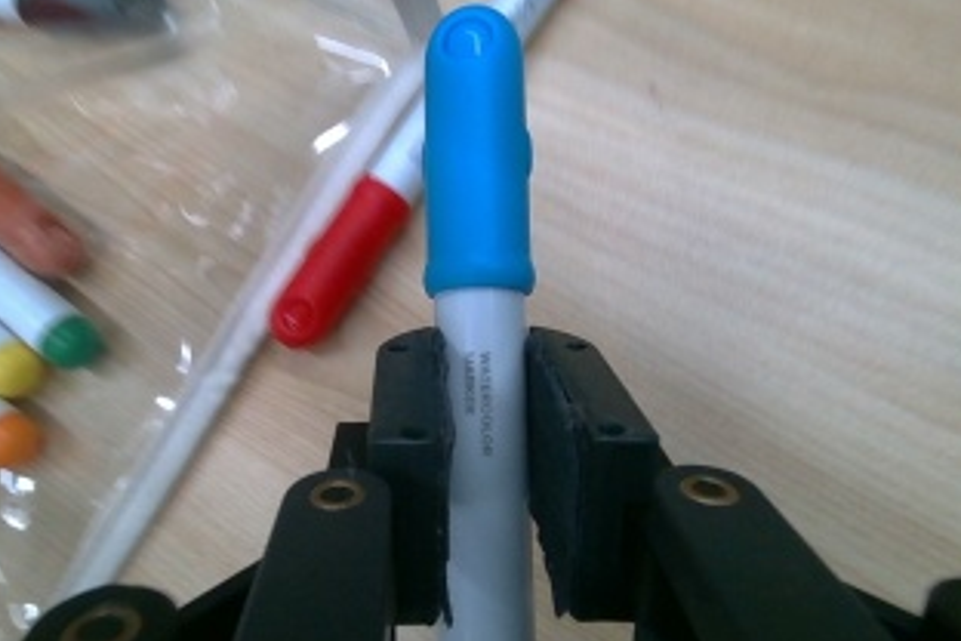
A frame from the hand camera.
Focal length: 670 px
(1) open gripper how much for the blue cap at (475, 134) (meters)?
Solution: 0.018m
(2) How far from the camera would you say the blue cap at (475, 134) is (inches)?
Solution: 4.3in
